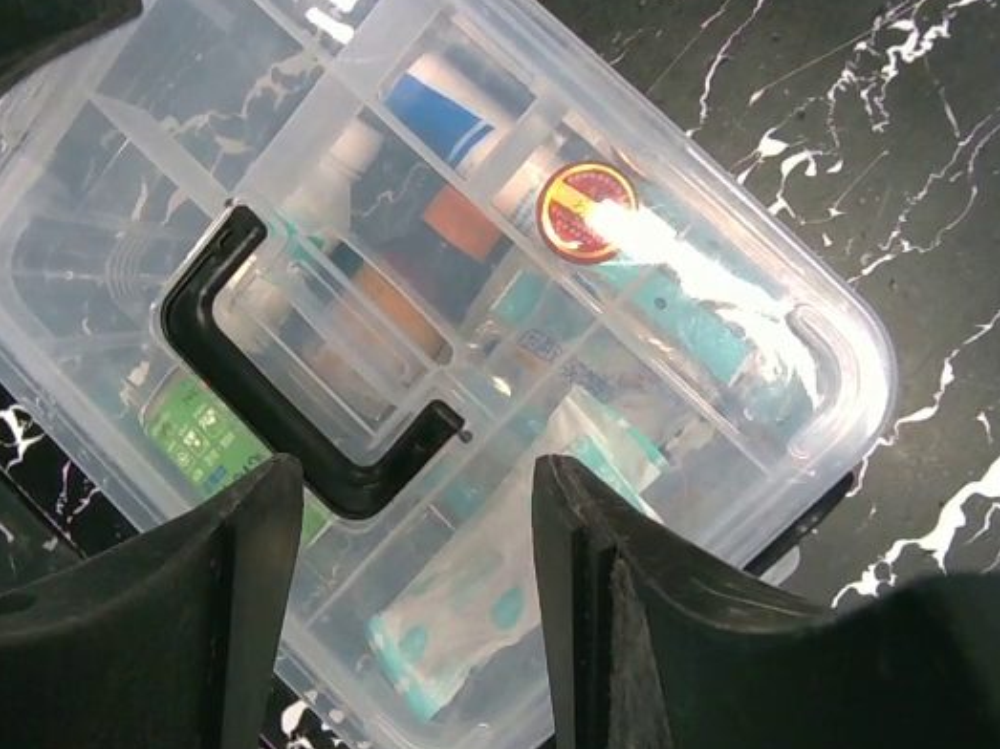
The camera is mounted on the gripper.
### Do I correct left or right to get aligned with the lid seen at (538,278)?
right

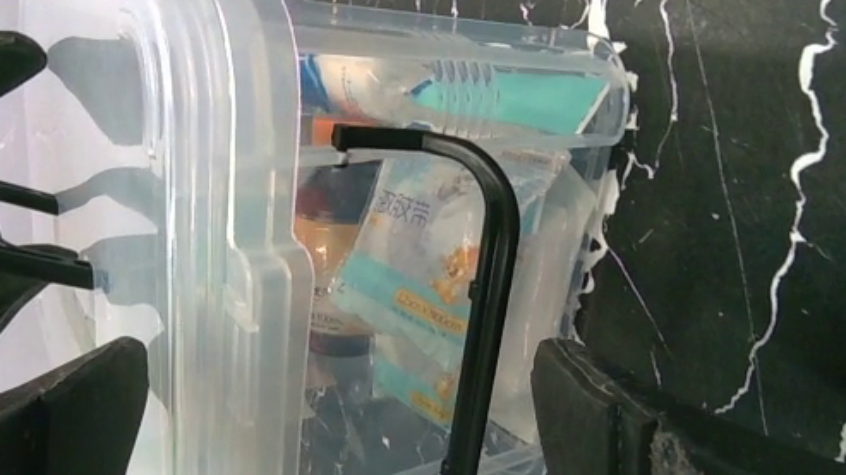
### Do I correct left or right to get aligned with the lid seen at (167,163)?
left

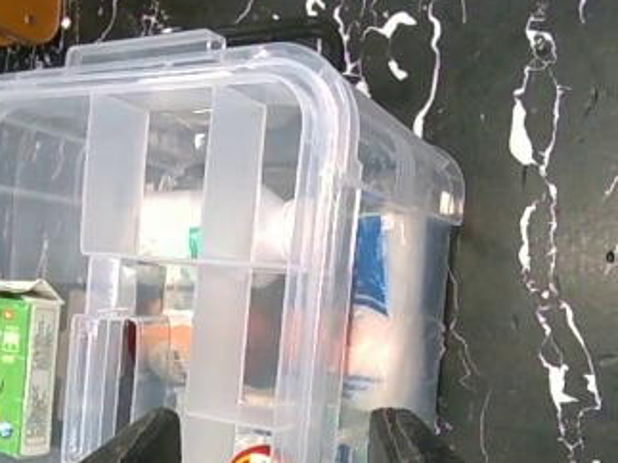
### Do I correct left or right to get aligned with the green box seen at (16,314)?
left

